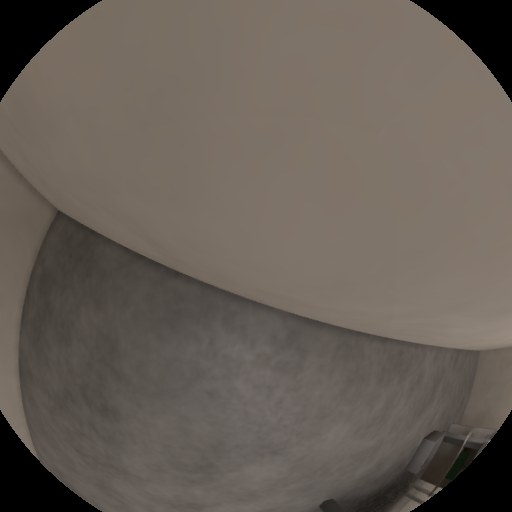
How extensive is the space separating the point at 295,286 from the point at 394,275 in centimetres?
17.4

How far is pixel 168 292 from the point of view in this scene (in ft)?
2.019

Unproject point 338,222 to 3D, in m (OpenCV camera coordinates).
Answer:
(0.058, -0.023, 0.115)

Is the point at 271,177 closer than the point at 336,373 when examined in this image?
Yes

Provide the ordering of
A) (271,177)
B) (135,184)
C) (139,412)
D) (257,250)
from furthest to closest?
(139,412) → (257,250) → (135,184) → (271,177)

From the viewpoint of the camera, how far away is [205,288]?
650 mm

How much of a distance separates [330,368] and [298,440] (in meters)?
0.406

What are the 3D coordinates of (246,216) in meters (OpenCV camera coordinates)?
(-0.008, -0.033, 0.149)

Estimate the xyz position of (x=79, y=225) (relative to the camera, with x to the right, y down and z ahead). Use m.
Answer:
(-0.893, -0.154, 0.588)

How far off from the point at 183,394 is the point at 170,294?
15.80 inches

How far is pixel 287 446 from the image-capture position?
0.484 meters

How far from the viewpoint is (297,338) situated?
0.659m

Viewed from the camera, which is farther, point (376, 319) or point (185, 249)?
point (376, 319)

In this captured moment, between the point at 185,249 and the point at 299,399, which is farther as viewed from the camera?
the point at 299,399

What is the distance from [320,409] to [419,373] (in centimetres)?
91.9

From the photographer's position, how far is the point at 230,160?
0.095 m

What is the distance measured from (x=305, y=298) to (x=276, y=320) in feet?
1.122

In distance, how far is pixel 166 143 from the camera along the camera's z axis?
0.298 ft

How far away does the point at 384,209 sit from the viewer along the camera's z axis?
86 mm

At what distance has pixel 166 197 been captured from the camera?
157 mm

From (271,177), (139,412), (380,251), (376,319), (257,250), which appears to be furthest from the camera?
(139,412)

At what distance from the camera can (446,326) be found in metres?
0.256

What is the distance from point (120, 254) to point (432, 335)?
4.319 feet
